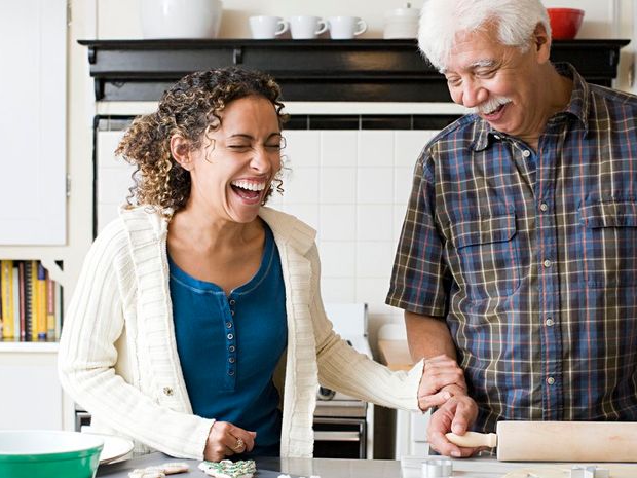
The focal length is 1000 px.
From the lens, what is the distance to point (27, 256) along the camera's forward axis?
3.52 metres

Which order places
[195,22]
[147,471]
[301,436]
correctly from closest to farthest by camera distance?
[147,471] < [301,436] < [195,22]

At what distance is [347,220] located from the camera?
348 centimetres

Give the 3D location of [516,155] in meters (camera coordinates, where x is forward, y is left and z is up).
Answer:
(1.76, -0.35, 0.15)

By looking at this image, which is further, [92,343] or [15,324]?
[15,324]

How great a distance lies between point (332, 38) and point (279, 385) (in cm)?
185

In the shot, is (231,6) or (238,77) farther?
(231,6)

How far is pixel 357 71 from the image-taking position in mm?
3332

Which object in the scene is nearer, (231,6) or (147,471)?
(147,471)

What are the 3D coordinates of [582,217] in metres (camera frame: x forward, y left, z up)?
(1.69, -0.45, 0.04)

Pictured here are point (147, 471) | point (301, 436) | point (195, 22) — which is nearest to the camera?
point (147, 471)

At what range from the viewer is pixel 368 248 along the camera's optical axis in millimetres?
3471

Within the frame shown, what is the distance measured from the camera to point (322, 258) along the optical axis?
137 inches

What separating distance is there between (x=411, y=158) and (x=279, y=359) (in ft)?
6.06

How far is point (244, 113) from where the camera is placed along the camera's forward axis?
1.61 metres

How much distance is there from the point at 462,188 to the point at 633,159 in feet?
0.98

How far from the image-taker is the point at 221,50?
11.0 ft

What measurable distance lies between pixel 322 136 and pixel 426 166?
1.65 meters

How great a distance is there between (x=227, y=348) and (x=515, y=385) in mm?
498

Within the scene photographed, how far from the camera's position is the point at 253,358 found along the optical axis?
1618 mm

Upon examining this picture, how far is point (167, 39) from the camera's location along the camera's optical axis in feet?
10.9

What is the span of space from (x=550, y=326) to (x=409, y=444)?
1348mm

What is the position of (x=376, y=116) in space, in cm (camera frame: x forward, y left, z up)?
(345, -20, 42)
